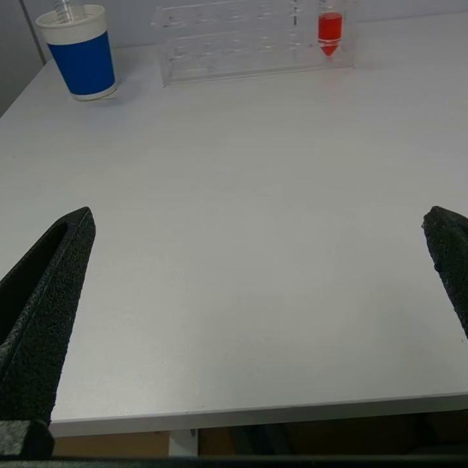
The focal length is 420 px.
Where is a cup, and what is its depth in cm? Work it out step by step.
Pixel: (77, 39)
Opposite edges: (54, 59), (110, 48)
Size in the image = sqrt((110 - 54)^2 + (59 - 48)^2) = 57 px
True size: about 6.6 cm
Distance from the camera = focal length * true size / size in the image = 420 * 6.6 / 57 = 48.6 cm
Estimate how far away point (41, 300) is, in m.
0.086
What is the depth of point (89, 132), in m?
0.462
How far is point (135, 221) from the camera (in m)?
0.340
